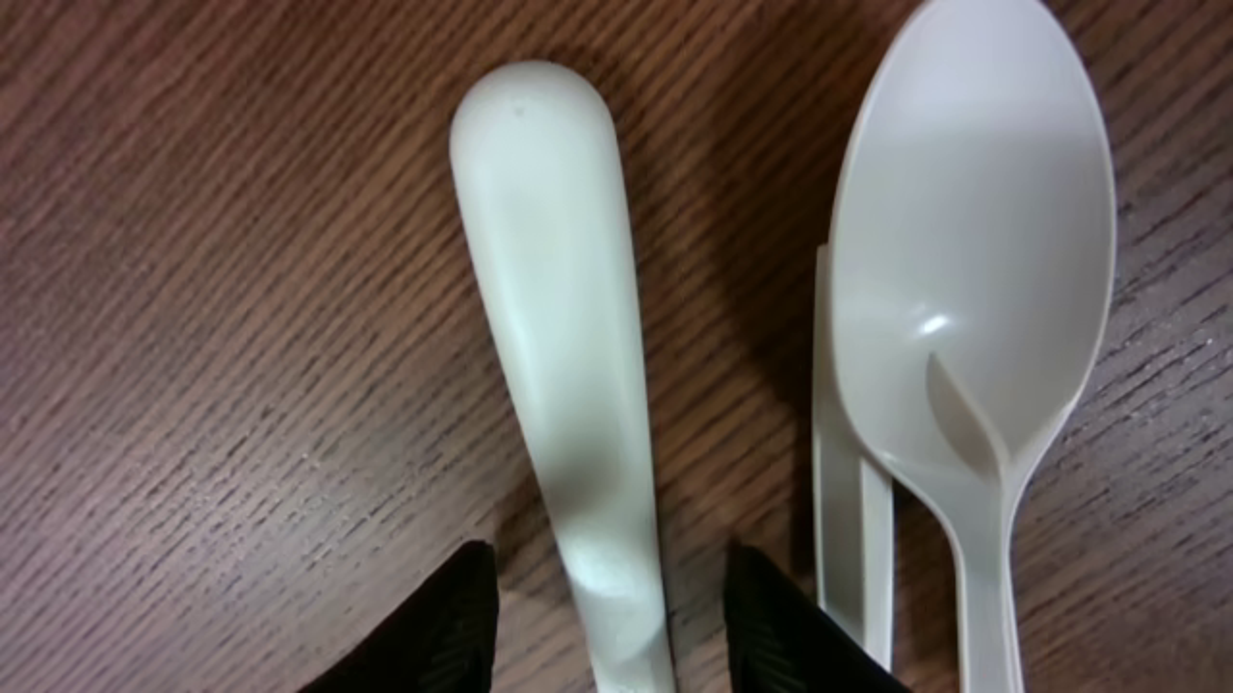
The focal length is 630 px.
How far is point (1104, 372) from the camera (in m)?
0.088
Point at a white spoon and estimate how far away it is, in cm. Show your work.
Position in the image: (973, 210)
Endpoints: (835, 341), (1097, 349)
Apparent size = sqrt((1097 - 835)**2 + (349 - 341)**2) = 262 px
True size ~ 3.2 cm
Depth = focal length * true size / apparent size = 630 * 3.2 / 262 = 7.7 cm
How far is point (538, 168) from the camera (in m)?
0.078
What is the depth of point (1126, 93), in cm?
8.1
